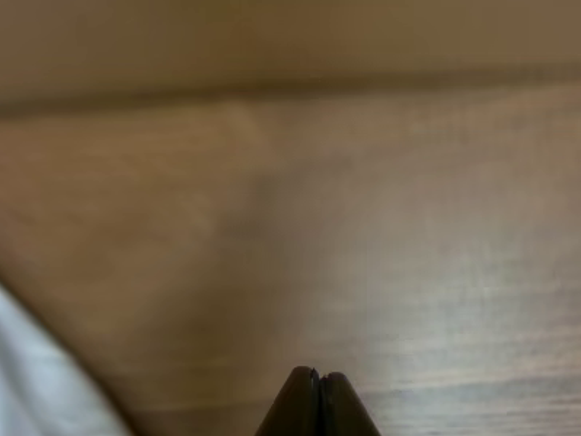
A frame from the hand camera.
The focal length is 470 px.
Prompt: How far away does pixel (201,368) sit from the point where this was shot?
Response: 0.238 meters.

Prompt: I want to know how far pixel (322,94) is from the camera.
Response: 0.267 meters.

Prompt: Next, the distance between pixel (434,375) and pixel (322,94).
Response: 0.161 meters.

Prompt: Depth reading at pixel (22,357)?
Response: 0.247 meters.

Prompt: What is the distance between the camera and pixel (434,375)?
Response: 0.226 meters.

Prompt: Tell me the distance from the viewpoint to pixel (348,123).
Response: 0.262 meters.

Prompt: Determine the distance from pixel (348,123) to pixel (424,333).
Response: 0.119 meters.

